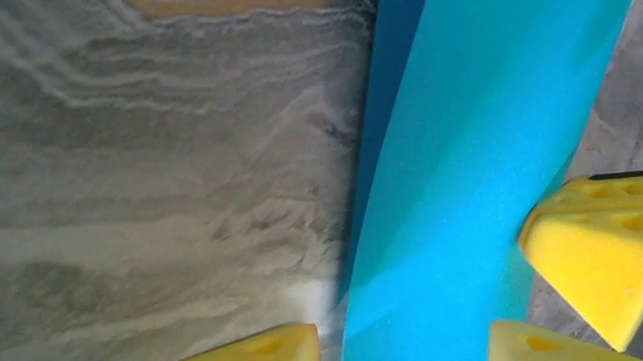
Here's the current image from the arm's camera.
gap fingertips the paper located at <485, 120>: 2 inches
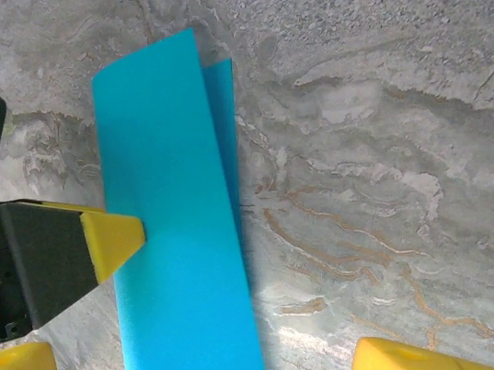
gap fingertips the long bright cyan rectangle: 4 inches
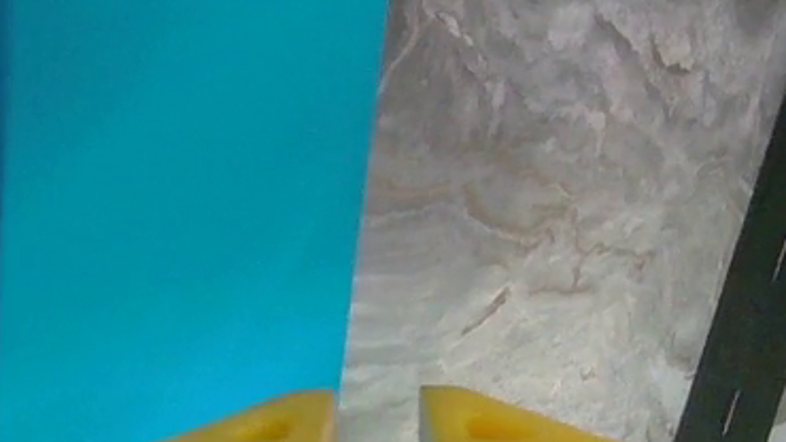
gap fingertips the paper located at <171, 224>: 2 inches
